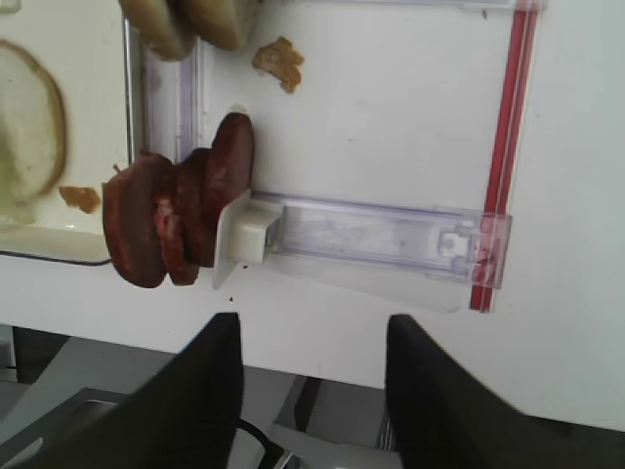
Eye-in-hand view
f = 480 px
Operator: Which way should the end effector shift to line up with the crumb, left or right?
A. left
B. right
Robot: A.
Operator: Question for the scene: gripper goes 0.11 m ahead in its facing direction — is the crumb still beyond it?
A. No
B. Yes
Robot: B.
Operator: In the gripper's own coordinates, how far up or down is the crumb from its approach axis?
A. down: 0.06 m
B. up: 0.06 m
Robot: B.
